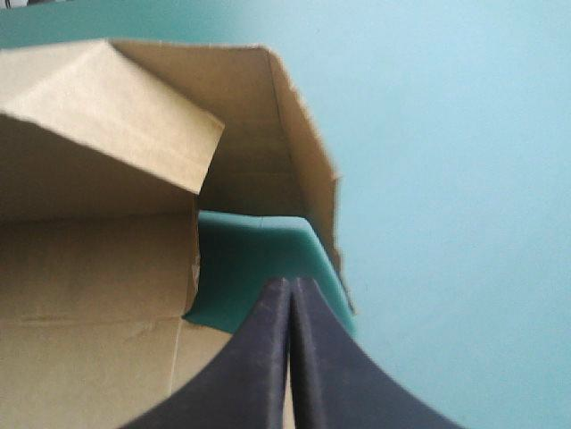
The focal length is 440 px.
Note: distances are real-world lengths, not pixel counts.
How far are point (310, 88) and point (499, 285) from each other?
0.889 feet

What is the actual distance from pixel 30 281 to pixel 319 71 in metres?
0.349

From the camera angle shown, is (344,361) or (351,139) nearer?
(344,361)

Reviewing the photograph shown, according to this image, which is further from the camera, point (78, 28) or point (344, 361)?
point (78, 28)

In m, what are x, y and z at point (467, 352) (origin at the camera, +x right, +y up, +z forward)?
(0.131, -0.114, 0.319)

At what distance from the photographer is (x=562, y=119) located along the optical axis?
1.381ft

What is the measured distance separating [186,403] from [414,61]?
19.08 inches

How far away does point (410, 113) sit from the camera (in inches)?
17.63

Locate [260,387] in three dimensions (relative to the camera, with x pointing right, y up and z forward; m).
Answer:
(-0.004, -0.030, 0.070)

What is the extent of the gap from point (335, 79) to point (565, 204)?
251 mm

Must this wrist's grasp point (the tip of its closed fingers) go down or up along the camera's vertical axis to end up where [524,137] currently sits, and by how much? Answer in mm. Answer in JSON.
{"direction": "up", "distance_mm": 85}

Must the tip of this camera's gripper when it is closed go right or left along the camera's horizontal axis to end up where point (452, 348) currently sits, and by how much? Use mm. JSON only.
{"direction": "right", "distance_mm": 120}

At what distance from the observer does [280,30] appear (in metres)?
0.543

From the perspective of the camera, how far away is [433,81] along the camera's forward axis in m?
0.467

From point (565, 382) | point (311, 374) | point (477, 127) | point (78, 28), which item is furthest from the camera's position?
point (78, 28)

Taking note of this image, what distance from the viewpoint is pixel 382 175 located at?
410 mm

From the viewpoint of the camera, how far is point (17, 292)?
359mm

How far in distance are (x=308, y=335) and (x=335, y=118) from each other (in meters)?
0.385

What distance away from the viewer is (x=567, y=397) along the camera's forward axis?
11.63 inches

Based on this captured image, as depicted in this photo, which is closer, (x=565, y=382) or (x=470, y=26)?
(x=565, y=382)

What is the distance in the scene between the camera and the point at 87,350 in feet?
1.086

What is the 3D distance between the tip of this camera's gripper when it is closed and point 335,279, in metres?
0.245

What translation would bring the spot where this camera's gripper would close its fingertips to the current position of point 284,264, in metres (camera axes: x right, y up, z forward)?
(-0.002, -0.028, 0.251)

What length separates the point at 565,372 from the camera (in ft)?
0.997

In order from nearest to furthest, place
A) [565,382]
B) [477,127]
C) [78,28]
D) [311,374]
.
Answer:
1. [311,374]
2. [565,382]
3. [477,127]
4. [78,28]

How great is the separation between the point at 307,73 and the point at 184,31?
0.603ft

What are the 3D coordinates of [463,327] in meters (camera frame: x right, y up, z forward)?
(0.132, -0.099, 0.328)
